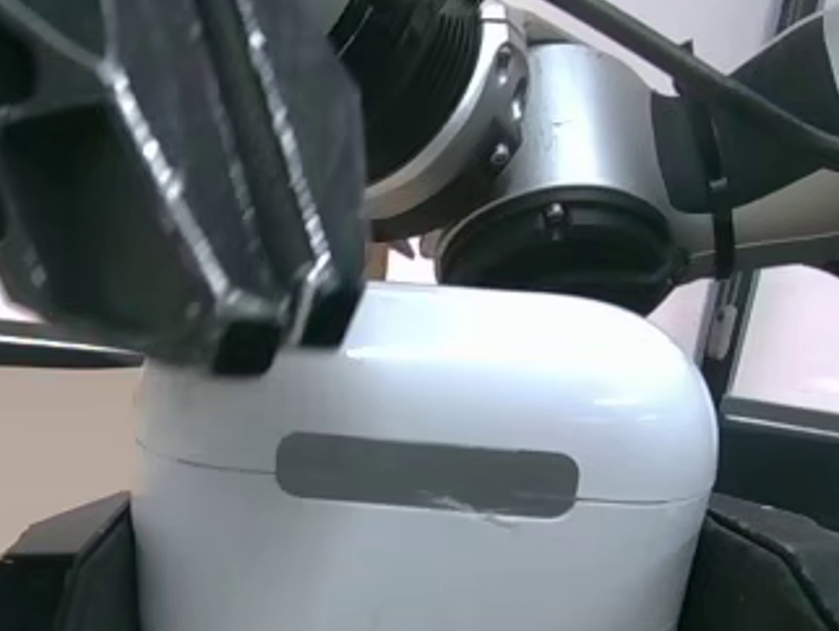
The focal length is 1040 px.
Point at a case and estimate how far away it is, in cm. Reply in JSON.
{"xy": [423, 538], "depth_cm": 8.5}
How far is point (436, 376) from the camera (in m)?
0.082
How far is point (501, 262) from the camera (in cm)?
25.9
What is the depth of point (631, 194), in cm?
25.4
